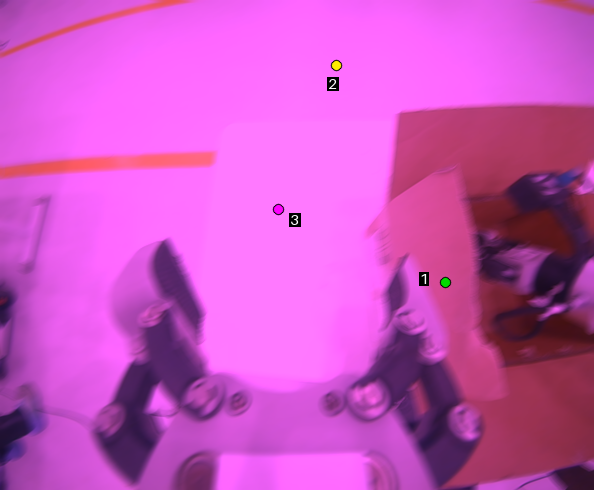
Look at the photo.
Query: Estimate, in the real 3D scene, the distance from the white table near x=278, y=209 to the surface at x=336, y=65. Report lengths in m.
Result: 1.29
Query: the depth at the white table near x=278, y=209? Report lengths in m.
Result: 0.51
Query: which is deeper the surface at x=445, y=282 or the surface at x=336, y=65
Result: surface at x=336, y=65
